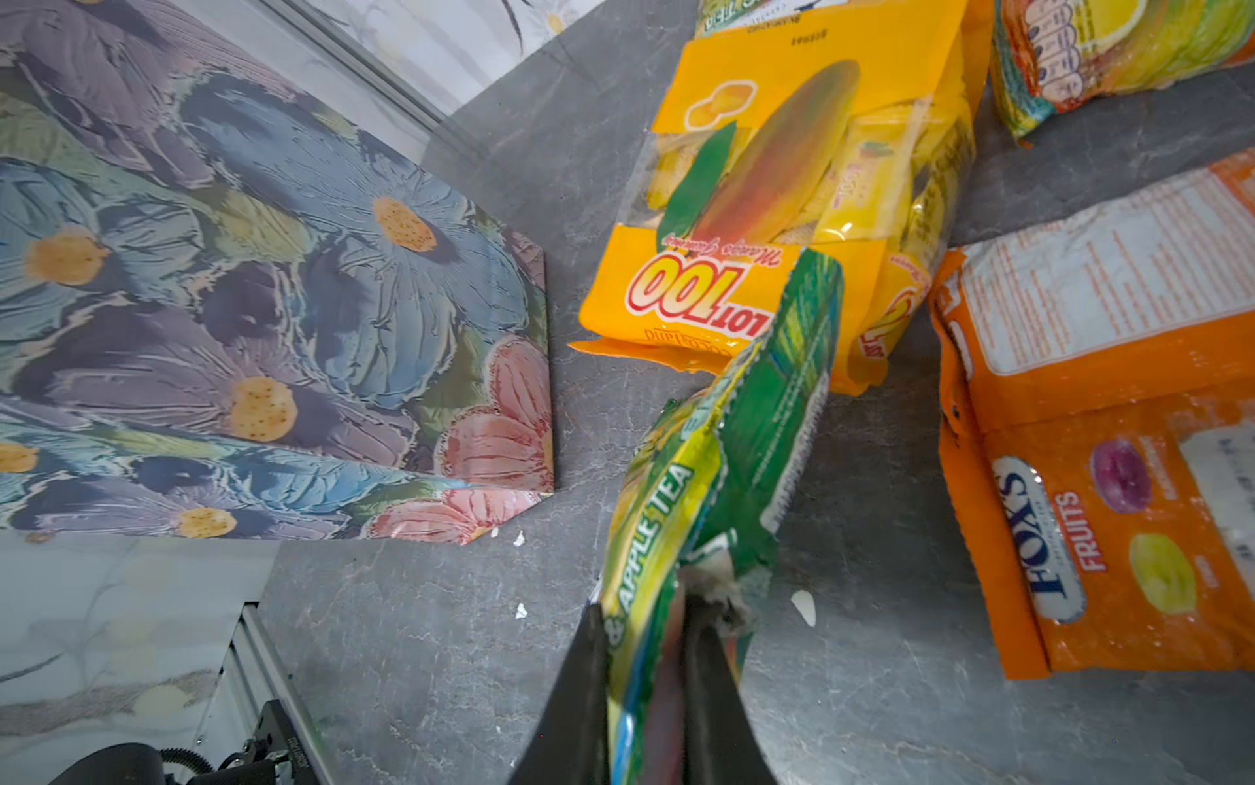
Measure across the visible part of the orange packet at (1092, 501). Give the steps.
Actual span ≈ 12.9 cm
Edge pixels: (1092, 207), (1092, 666)
Span in pixels = 666 - 207 = 459 px
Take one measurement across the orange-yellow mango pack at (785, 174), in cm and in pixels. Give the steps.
Actual span ≈ 13.9 cm
Edge pixels: (652, 134), (949, 225)
Span in pixels = √((949 - 652)² + (225 - 134)²) = 311 px
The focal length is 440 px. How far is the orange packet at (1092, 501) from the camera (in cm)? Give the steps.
Distance from the camera = focal length · actual span / span in pixels = 440 · 12.9 / 459 = 12.4 cm
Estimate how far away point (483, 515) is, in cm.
29.5
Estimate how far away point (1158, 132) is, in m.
0.155
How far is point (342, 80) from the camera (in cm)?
66.2
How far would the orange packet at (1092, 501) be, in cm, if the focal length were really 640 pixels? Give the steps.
Distance from the camera = focal length · actual span / span in pixels = 640 · 12.9 / 459 = 18.0 cm
